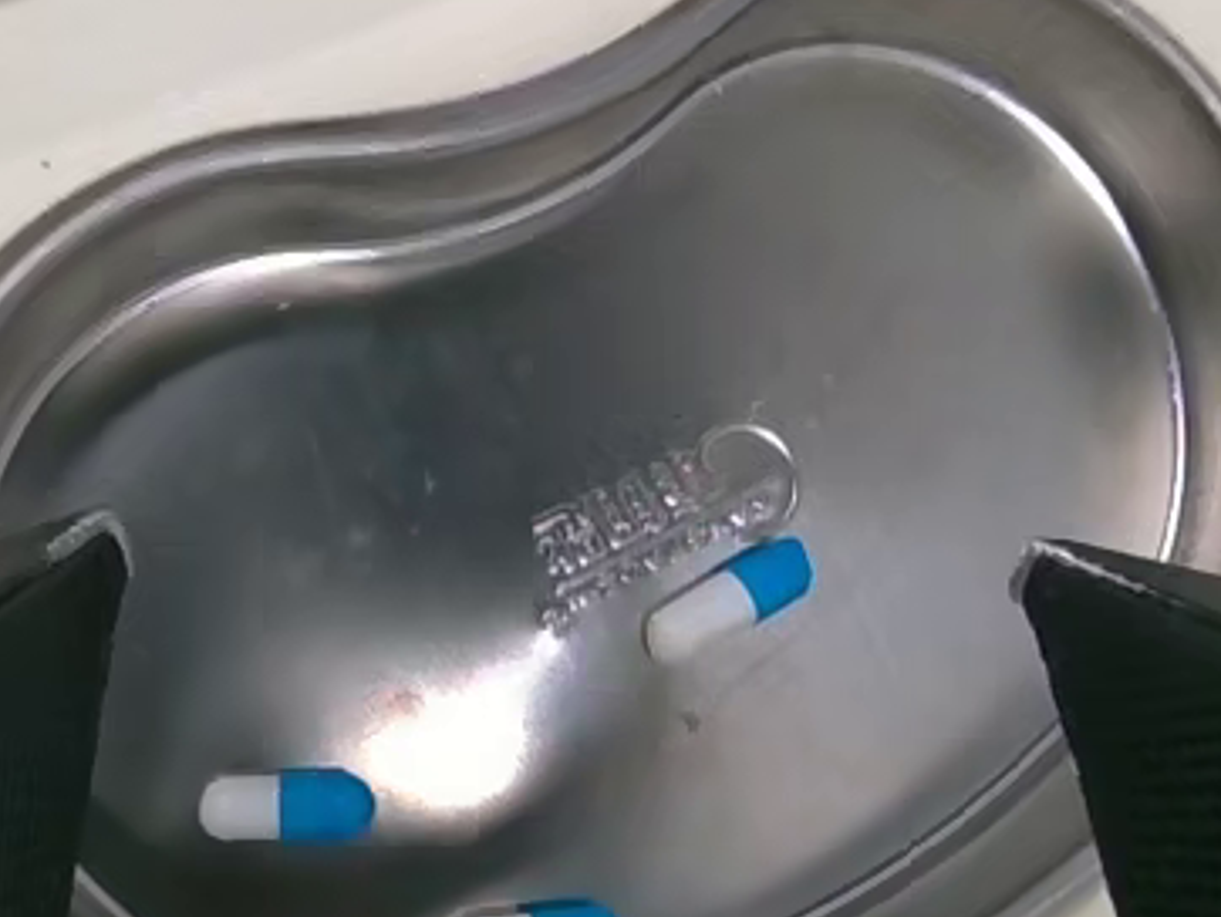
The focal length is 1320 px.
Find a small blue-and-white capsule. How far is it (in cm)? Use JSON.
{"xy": [767, 578], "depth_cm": 16.5}
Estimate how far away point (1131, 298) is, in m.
0.18
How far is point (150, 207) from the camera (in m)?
0.14
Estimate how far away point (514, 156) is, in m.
0.15
